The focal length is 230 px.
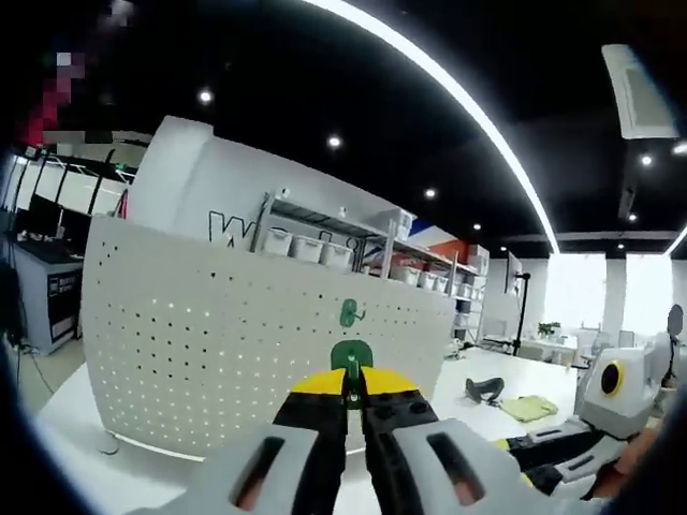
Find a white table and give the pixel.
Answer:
[64, 429]

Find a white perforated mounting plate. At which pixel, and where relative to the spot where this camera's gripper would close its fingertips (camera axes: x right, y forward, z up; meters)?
(215, 333), offset (-0.172, 0.125, -0.041)

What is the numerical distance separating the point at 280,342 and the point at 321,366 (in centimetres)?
7.9

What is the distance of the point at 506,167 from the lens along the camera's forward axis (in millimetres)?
2360

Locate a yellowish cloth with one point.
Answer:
(526,408)

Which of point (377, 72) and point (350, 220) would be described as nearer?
point (377, 72)

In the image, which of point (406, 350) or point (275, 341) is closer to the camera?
point (275, 341)

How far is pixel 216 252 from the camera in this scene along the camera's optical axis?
0.825 ft

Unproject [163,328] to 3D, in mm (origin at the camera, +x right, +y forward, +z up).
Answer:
(-240, 211, -85)

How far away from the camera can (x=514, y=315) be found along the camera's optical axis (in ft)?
12.299

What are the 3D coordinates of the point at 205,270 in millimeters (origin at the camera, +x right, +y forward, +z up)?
(-180, 244, -10)

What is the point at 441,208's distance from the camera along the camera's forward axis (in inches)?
152.41

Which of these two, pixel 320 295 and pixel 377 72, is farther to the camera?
pixel 377 72

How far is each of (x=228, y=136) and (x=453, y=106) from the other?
2662mm

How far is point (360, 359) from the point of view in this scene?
0.122m

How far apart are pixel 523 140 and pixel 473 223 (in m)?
2.545

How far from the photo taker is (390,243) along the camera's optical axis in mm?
2744

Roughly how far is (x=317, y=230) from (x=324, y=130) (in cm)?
130.2

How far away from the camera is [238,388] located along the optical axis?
0.260m

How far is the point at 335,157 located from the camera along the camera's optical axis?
2.913 meters
